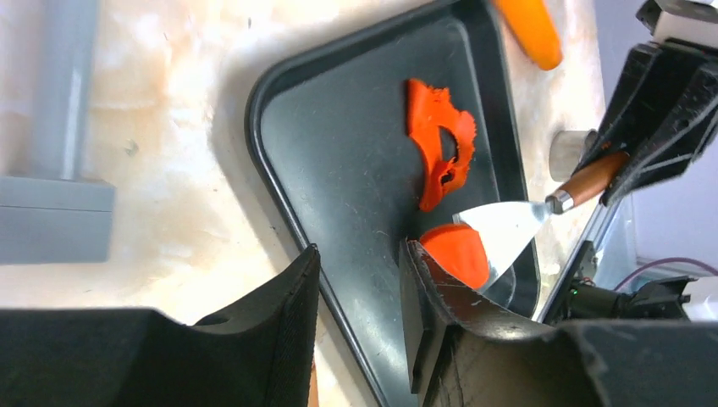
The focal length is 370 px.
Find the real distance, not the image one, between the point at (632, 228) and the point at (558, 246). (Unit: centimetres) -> 36.1 centimetres
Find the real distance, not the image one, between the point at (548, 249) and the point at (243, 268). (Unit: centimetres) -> 41.3 centimetres
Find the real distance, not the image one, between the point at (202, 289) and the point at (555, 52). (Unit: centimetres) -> 38.2 centimetres
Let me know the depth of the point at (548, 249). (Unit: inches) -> 18.8 inches
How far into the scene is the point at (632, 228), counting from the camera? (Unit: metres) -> 0.733 metres
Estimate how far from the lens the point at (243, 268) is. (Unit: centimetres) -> 20.5 centimetres
